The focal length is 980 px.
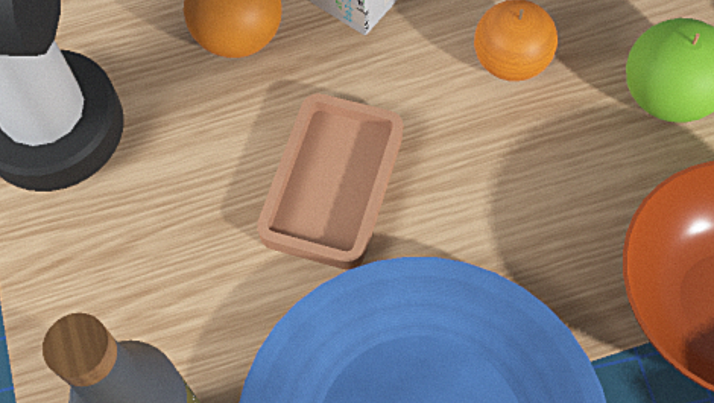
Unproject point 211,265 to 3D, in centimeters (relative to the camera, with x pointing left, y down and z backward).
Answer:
(10.5, 4.6, -70.5)

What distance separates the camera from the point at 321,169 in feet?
2.40

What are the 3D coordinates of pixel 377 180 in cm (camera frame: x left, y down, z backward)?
(-1.5, -1.6, -71.2)

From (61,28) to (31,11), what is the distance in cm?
22.4

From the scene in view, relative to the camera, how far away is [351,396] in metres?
0.66

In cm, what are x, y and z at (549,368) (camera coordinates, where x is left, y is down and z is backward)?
(-12.7, 11.1, -65.3)

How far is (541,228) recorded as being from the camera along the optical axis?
71.0 cm

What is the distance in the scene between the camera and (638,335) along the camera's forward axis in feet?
2.22

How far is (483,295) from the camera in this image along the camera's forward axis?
672mm

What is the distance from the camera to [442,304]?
2.218ft

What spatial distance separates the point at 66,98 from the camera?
2.263 feet

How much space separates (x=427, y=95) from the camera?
760 mm

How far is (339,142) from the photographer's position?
2.431 feet
